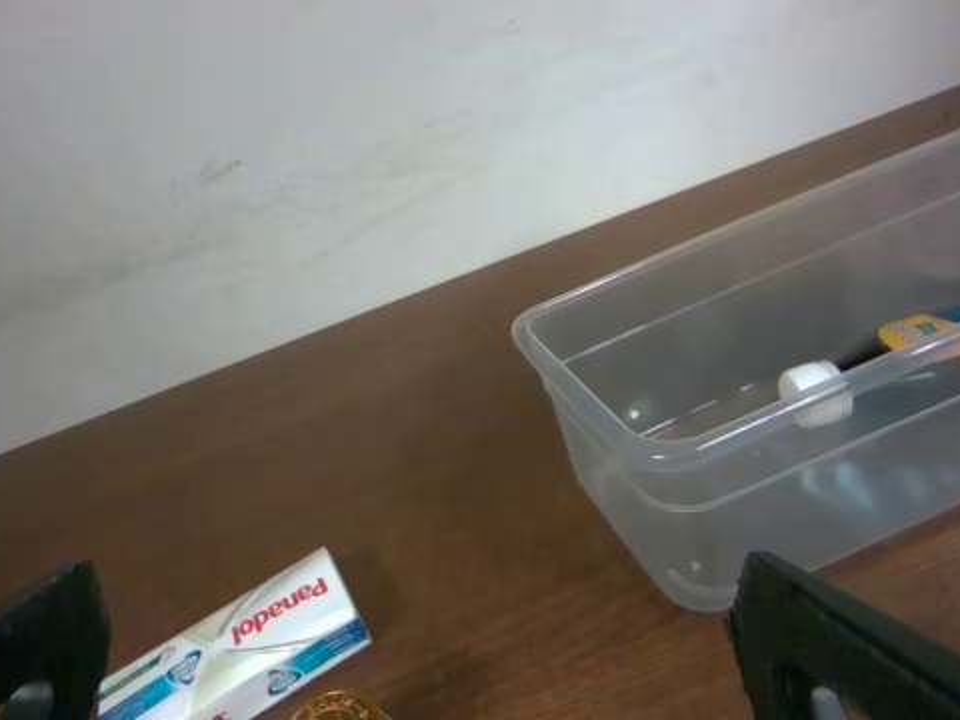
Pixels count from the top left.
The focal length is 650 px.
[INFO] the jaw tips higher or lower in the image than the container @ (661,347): Lower.
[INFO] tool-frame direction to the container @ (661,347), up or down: Down.
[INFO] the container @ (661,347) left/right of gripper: Right.
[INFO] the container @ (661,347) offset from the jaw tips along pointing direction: 22 centimeters.
